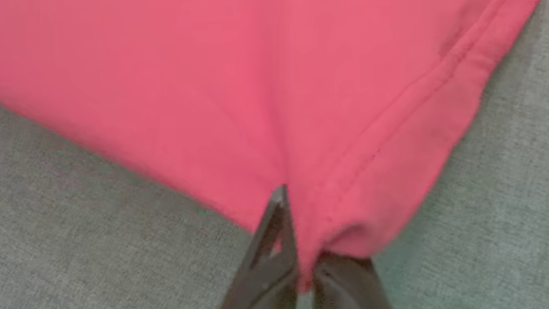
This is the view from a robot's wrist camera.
The spot at pixel [286, 136] lies at a distance from the jersey at [225, 18] of about 7.7 centimeters.
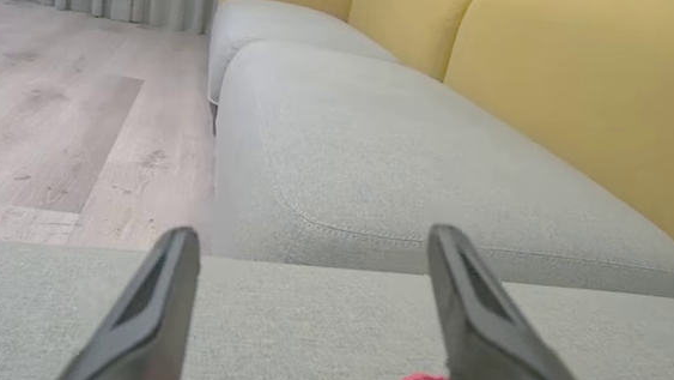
The spot at pixel [317, 23] lies at a distance from the spot at pixel [639, 92] of about 142.8 centimeters.
